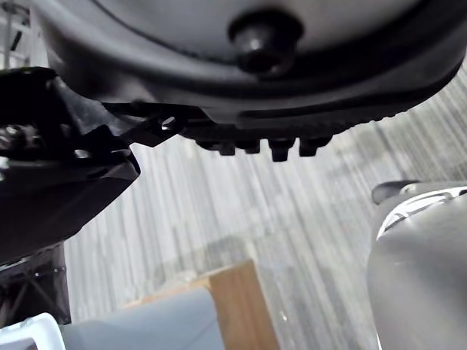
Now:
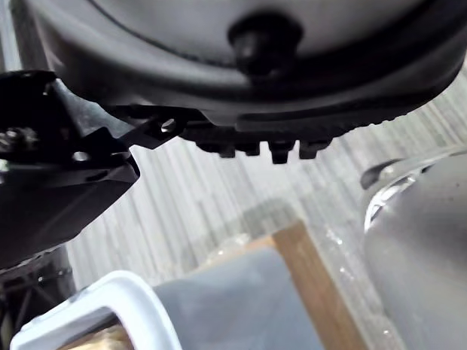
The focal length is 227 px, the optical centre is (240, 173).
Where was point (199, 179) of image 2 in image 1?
[177, 207]
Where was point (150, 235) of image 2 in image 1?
[132, 250]
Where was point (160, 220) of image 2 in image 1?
[142, 238]
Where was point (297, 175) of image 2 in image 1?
[252, 220]
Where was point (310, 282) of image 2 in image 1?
[245, 319]
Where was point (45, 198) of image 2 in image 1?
on the gripper
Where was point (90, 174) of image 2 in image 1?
on the gripper
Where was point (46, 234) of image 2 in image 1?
on the gripper
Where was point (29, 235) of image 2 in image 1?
on the gripper
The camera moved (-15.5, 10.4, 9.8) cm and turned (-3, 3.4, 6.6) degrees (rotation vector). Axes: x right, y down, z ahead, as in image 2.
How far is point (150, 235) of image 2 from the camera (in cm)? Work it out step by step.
Same point in image 1: (132, 250)
Lens distortion: small
Corrected for the turn = (132, 250) rotated by (3, -3.4, -6.6) degrees = (126, 252)
Shift in x = 126 - 150 = -24 px
Pixels from centre = 126 - 240 = -114 px
Depth = (focal length * move right - pixels from centre * move ahead) / shift = (227 * (-15.5) - (-114) * 9.8) / (-24) = (-3518.5 - (-1117.2)) / (-24) = -2401.3 / (-24) = 100.1 cm
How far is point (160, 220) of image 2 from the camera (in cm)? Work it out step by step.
Same point in image 1: (142, 238)
Lens distortion: small
Corrected for the turn = (142, 238) rotated by (3, -3.4, -6.6) degrees = (135, 239)
Shift in x = 135 - 160 = -25 px
Pixels from centre = 135 - 240 = -105 px
Depth = (focal length * move right - pixels from centre * move ahead) / shift = (227 * (-15.5) - (-105) * 9.8) / (-25) = (-3518.5 - (-1029)) / (-25) = -2489.5 / (-25) = 99.6 cm
